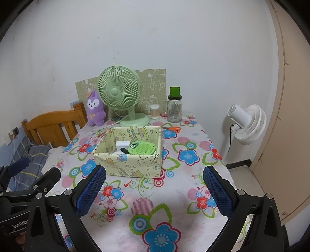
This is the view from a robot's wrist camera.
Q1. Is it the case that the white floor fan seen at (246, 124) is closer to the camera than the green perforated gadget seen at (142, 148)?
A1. Nope

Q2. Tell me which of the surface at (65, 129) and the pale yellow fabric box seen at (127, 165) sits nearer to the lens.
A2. The pale yellow fabric box seen at (127, 165)

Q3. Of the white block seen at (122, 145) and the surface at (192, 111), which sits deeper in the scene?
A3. The surface at (192, 111)

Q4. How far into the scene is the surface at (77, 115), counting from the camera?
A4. 71.0 cm

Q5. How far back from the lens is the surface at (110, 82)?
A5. 45.1 cm

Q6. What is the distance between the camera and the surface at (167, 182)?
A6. 33.3 cm

